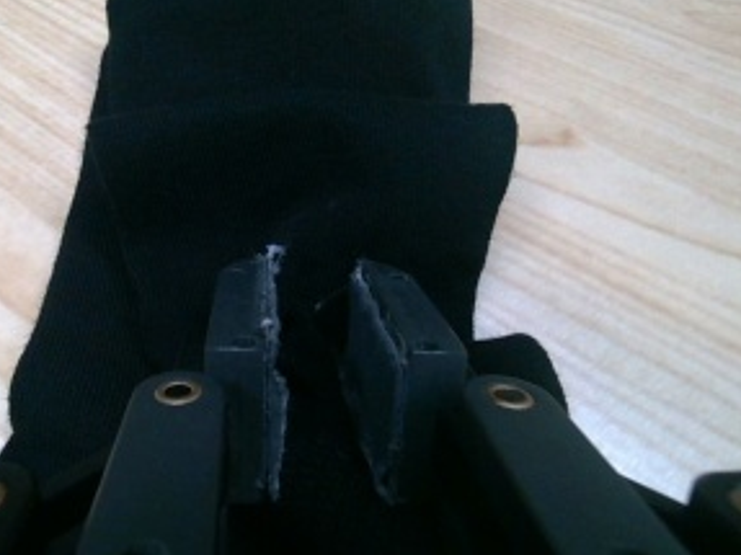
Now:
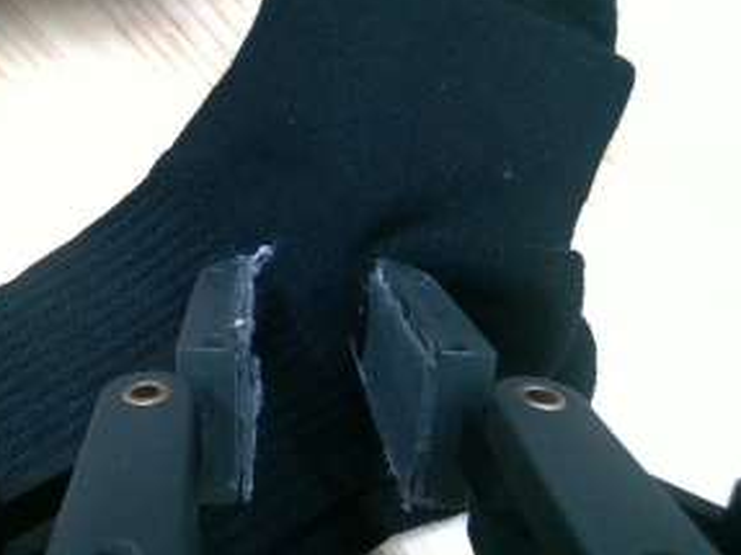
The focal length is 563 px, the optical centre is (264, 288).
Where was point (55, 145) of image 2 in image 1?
out of view
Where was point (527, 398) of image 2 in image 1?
on the gripper
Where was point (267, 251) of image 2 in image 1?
moved
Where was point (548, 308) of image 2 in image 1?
moved
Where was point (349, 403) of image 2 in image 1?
moved
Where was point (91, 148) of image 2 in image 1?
out of view
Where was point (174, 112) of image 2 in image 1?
out of view
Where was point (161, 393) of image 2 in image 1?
on the gripper
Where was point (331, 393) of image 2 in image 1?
moved
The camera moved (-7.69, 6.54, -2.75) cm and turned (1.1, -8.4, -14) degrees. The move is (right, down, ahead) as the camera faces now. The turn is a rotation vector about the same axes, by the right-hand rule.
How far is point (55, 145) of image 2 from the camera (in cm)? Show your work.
In image 1: out of view, so can't triangulate
Depth ≈ 13.9 cm
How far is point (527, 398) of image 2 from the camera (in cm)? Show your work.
In image 1: it moves with the camera, so can't triangulate
Depth ≈ 6.8 cm
